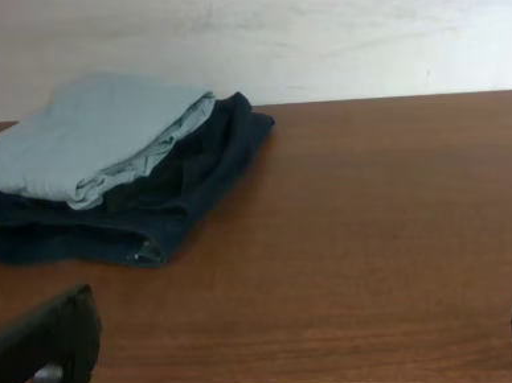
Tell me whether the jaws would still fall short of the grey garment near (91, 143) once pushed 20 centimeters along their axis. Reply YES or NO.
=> YES
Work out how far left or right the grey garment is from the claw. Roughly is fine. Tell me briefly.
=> Estimate: 21 centimeters left.
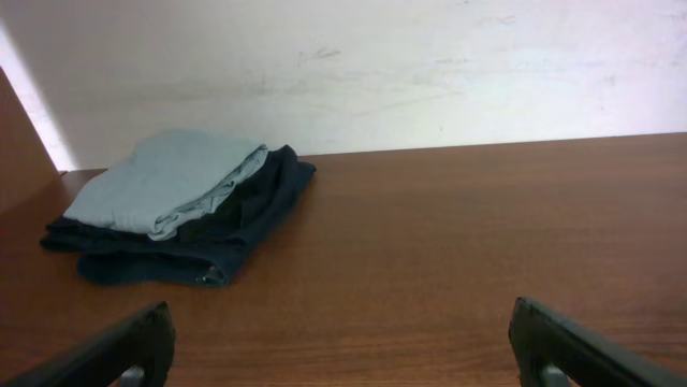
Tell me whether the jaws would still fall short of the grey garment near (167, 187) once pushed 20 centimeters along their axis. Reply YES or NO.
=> YES
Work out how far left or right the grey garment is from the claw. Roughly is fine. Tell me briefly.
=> Estimate: 21 centimeters left.
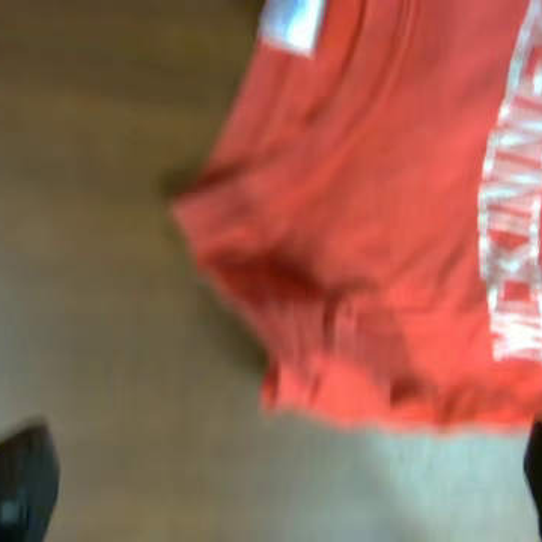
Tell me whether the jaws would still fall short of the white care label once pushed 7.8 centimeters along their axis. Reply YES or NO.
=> YES
